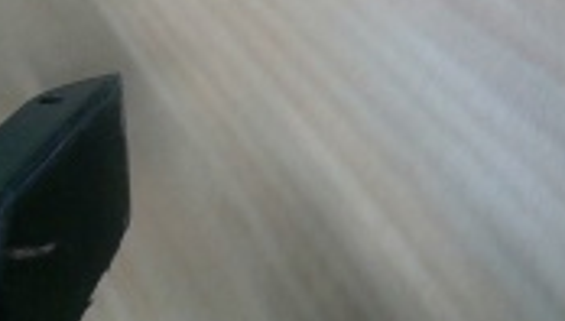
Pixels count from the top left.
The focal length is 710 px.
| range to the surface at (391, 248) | 14.1 centimeters |
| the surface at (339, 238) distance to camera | 14.4 centimeters |
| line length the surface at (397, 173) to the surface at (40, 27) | 10.6 centimeters |
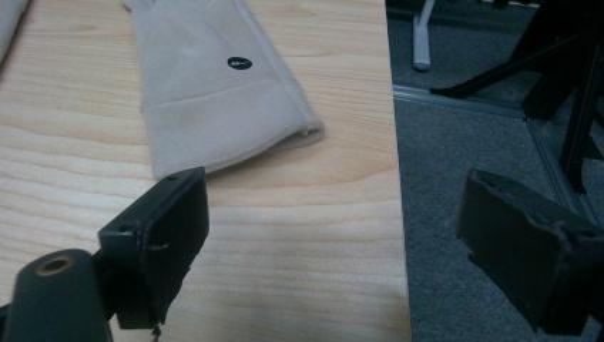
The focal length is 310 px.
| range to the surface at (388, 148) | 16.6 centimeters |
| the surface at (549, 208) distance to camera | 6.8 centimeters |
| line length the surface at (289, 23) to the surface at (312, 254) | 20.4 centimeters |
